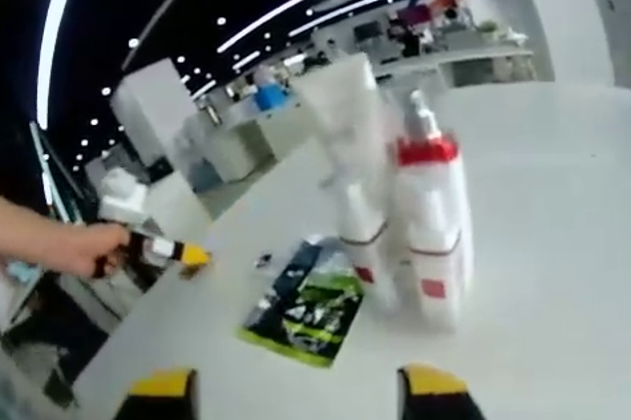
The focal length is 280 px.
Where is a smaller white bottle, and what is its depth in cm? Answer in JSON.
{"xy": [361, 223], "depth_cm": 16.8}
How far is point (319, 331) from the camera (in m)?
0.238
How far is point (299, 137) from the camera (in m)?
2.606
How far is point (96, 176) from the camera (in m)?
3.936
